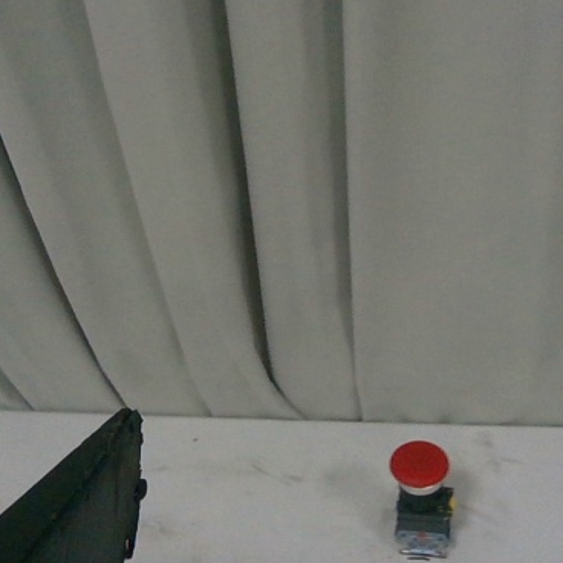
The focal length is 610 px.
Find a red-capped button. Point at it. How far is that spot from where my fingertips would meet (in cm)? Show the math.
Where the fingertips would meet: pixel (364, 412), depth ≈ 10.0 cm
Red-capped button: pixel (418, 465), depth ≈ 38.9 cm
Forward = object depth - fingertip depth = 38.9 - 10.0 = 28.9 cm
Right of the fingertips ≈ 5.8 cm
Down from the fingertips ≈ 9.9 cm
Distance = √(forward² + right² + down²) = √(28.9² + 5.8² + 9.9²) = 31.1 cm
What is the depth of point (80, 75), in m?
0.397
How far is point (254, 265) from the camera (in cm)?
45.5
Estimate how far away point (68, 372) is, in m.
0.564
